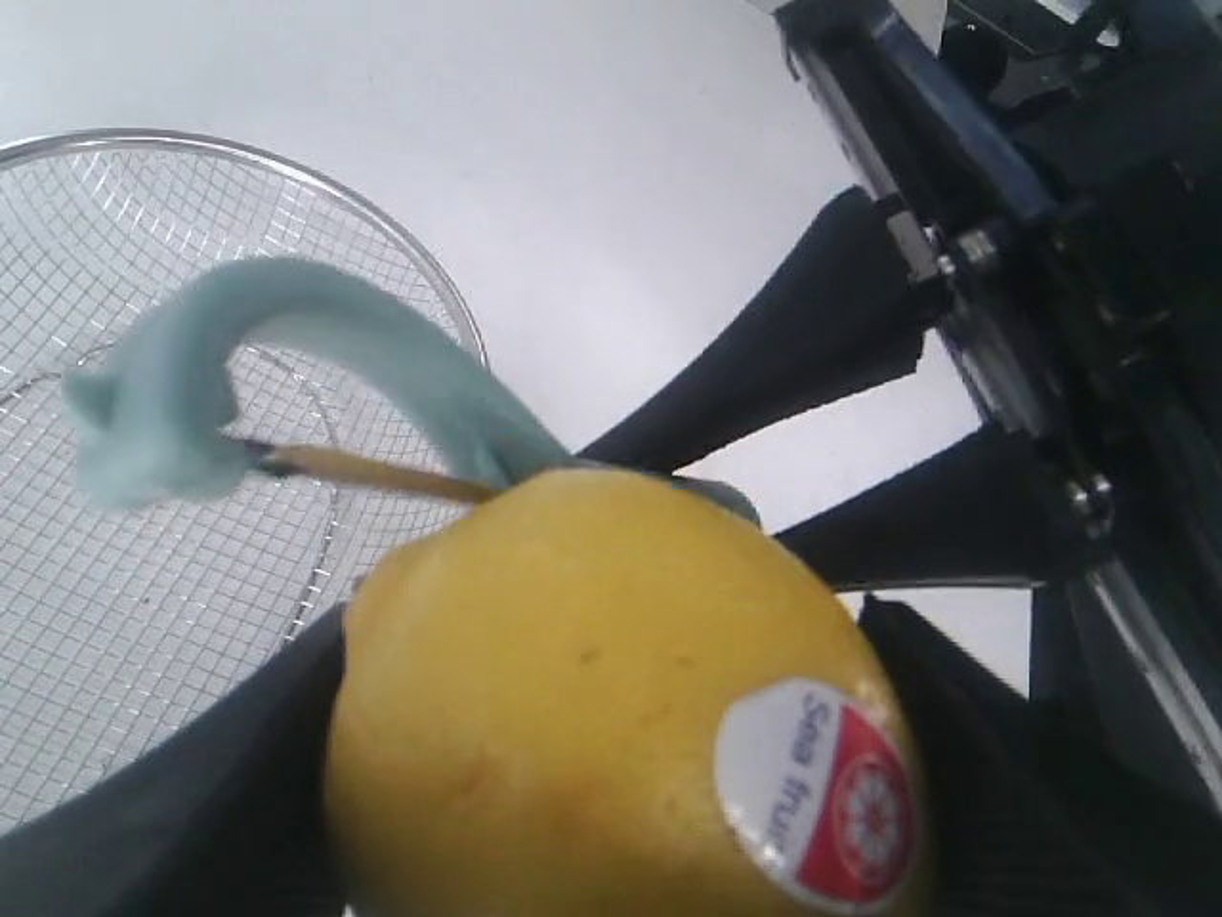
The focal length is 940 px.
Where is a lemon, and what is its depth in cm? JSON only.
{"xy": [608, 707], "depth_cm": 7.7}
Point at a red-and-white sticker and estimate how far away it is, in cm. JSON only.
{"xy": [812, 782], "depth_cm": 7.7}
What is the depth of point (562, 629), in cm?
8.1
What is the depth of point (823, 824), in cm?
7.6
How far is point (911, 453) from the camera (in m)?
0.509
